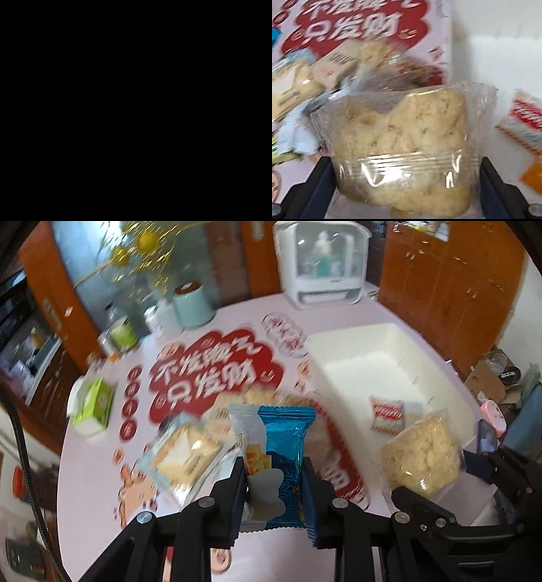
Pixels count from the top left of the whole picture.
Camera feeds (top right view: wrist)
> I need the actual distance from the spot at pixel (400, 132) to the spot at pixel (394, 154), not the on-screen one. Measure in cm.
It's about 0.9 cm.
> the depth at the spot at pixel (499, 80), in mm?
Its depth is about 356 mm.
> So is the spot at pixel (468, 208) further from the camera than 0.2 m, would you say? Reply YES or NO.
NO.
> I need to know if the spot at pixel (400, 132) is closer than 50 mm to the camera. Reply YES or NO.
NO.
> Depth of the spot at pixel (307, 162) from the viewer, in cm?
The camera is 33.3 cm from the spot at pixel (307, 162).
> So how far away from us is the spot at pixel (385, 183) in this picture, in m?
Approximately 0.100 m.
